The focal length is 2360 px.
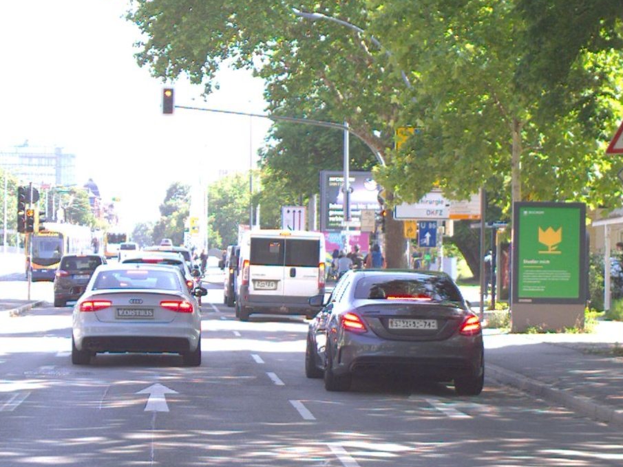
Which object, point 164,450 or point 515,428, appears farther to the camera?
point 515,428

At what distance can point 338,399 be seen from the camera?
1031 inches

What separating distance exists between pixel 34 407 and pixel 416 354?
4.56 m

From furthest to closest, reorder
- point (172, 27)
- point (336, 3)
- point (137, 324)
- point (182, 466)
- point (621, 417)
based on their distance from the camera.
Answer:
point (172, 27)
point (336, 3)
point (137, 324)
point (621, 417)
point (182, 466)

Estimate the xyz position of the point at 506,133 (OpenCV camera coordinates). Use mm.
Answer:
(3896, -1997, 47666)

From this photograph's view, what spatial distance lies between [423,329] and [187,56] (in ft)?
146

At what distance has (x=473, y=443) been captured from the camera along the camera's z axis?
66.6 feet

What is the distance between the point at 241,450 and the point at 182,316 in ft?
42.6

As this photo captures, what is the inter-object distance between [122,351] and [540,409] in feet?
26.1

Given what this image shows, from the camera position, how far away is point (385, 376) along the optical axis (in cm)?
2661

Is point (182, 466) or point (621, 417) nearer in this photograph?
point (182, 466)

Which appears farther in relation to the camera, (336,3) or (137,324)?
(336,3)

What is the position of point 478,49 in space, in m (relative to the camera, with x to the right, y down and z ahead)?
(3.17, -3.49, 45.34)

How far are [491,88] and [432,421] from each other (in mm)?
25425

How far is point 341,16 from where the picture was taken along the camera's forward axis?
66.8 meters

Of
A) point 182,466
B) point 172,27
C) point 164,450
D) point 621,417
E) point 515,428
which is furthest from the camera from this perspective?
point 172,27

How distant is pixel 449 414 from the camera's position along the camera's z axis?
24.2 meters

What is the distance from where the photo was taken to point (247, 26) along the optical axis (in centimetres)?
6810

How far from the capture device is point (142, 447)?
746 inches

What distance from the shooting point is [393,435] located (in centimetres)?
2100

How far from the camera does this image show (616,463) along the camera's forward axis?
1893 cm

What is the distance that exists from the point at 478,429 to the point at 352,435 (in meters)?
1.71

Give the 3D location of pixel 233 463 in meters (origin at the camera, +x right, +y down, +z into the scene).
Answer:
(-0.59, 1.71, 17.64)
